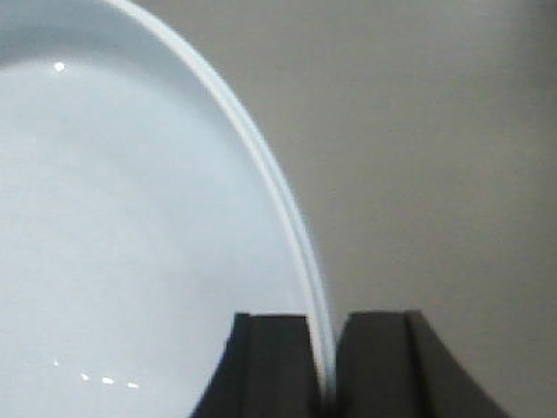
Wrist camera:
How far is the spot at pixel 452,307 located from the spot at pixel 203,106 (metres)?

1.179 metres

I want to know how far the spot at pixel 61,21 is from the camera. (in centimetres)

15.5 centimetres

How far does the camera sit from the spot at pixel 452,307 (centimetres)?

125.5 centimetres

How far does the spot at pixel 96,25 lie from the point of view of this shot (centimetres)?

15.0 centimetres

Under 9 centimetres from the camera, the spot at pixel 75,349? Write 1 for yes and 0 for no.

0

